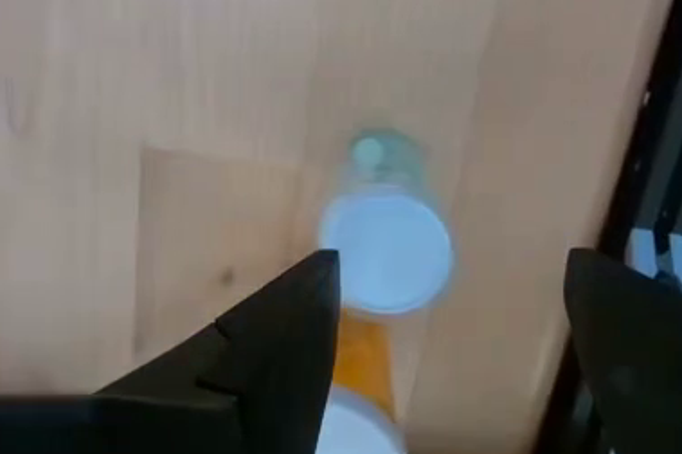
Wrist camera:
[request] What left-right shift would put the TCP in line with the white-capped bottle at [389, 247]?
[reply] 0.011 m to the left
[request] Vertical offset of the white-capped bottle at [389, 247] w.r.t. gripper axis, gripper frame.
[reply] 0.001 m up
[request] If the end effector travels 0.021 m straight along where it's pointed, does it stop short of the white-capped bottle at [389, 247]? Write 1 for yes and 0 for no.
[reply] 0
